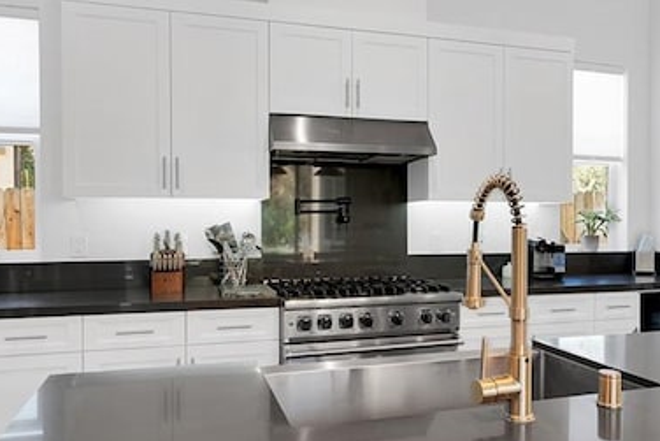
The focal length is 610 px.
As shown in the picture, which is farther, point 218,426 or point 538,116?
point 538,116

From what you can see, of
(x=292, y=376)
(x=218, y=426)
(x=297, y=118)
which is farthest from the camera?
(x=297, y=118)

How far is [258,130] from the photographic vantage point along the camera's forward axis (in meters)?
3.33

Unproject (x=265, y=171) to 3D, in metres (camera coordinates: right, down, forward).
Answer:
(-0.34, -0.27, 3.34)

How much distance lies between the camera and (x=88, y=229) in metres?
3.45

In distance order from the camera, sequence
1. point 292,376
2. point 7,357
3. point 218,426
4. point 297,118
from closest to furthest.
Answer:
point 218,426 < point 292,376 < point 7,357 < point 297,118

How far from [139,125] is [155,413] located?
2.28 metres

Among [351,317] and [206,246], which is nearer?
[351,317]

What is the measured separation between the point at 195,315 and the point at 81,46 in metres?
1.46

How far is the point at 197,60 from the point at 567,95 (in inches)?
91.7

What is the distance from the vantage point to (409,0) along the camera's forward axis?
3.70 m

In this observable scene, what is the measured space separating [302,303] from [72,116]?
1.48 m

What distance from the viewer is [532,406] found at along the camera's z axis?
46.4 inches

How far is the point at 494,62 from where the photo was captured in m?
3.73

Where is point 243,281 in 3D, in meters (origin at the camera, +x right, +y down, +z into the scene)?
(-0.48, 0.34, 3.40)

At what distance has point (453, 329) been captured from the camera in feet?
10.7

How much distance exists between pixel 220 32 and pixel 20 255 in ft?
5.39

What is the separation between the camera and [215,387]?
135 centimetres

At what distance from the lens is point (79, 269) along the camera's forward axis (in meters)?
3.41

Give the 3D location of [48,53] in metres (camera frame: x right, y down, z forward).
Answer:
(-1.54, -0.91, 3.43)

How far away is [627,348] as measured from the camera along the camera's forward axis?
1.77m

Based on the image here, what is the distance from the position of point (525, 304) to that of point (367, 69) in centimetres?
255

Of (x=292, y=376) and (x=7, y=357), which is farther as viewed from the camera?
(x=7, y=357)
